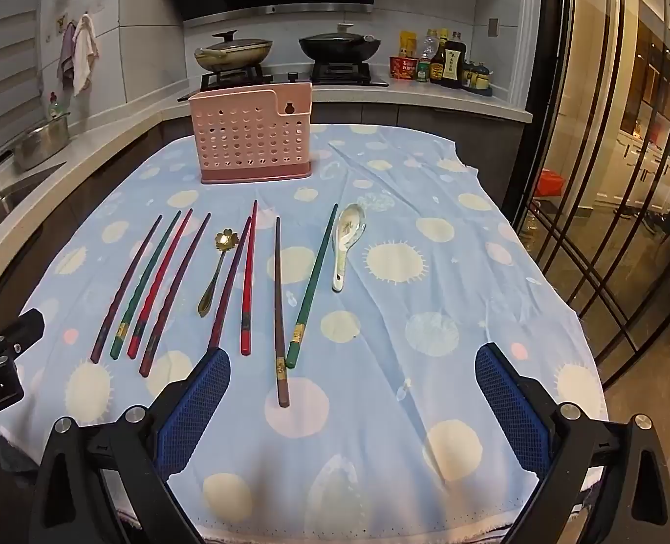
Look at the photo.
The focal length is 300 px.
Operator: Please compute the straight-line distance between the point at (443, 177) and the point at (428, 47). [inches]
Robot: 43.5 inches
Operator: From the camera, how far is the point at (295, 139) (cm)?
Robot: 42.1 centimetres
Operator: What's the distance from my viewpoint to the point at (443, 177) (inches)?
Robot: 18.8 inches
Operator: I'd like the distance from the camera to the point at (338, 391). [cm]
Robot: 20.9 centimetres
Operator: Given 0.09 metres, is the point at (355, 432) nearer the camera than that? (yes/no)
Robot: No
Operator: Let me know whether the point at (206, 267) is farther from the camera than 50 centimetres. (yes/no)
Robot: No
